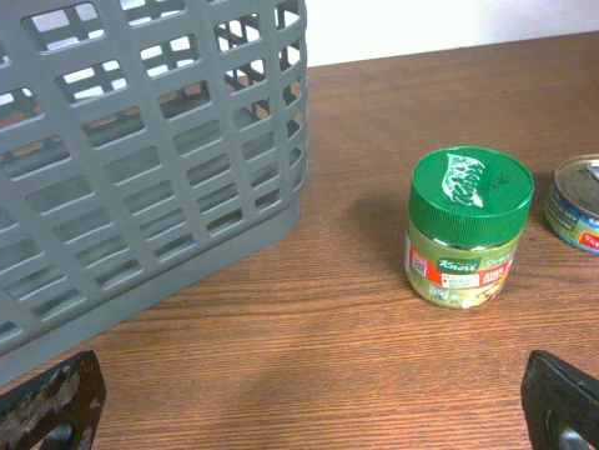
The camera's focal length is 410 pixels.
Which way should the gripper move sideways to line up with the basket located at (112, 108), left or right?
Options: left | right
left
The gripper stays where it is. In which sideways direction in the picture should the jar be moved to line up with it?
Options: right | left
left
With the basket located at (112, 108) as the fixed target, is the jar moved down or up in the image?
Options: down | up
up
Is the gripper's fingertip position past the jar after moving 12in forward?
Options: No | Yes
Yes
